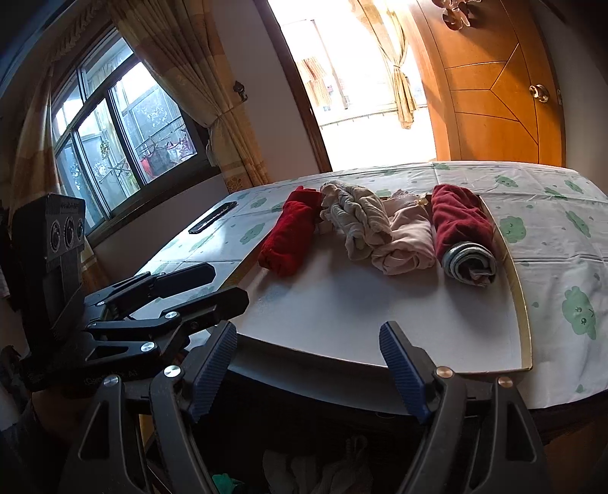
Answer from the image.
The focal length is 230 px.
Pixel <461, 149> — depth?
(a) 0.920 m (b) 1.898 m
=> a
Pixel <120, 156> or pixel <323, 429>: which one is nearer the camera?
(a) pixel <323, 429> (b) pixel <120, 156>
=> a
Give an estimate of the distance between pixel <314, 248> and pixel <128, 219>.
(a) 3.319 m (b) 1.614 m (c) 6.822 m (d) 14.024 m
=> b
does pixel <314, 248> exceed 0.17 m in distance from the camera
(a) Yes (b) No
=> a
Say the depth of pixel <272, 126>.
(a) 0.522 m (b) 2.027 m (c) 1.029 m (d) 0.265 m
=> c
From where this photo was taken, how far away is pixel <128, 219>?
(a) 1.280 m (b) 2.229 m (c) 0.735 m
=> a
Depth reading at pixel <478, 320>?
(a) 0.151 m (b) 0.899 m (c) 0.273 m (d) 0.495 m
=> a
